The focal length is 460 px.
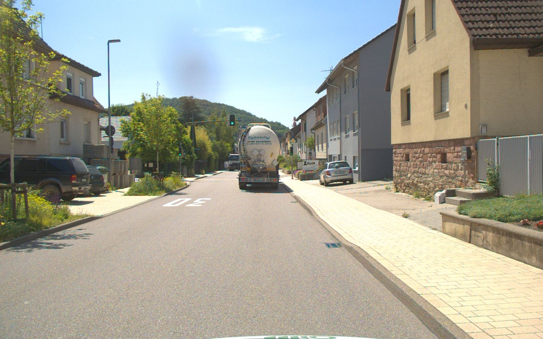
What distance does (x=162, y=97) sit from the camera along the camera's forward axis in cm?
2634

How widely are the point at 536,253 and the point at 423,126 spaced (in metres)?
11.4

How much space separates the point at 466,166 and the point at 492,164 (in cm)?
138

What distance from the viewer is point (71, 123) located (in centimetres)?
2881

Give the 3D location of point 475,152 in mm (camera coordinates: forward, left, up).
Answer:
(13081, -5713, 388)

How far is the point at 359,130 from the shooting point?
2827 cm

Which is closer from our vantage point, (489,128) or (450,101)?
(489,128)

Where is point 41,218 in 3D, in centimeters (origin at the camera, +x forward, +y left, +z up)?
(1091, 560, -117)

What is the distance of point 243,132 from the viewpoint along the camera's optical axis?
26.8 metres

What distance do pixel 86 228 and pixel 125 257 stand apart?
4297 millimetres

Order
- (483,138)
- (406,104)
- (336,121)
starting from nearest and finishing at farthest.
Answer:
(483,138) < (406,104) < (336,121)

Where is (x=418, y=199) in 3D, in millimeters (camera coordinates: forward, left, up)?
(16921, -5267, -1149)

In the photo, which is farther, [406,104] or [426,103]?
[406,104]

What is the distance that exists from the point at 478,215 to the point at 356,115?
73.3ft

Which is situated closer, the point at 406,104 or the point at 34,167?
the point at 34,167

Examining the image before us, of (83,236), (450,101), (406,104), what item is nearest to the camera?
(83,236)

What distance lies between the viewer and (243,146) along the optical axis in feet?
86.7

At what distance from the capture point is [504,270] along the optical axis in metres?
5.92

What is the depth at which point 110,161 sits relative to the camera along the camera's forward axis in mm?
26095

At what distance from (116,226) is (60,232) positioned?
1.49m

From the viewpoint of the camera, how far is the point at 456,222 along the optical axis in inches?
335

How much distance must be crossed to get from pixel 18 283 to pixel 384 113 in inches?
966

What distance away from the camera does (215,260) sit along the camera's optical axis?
7572 millimetres
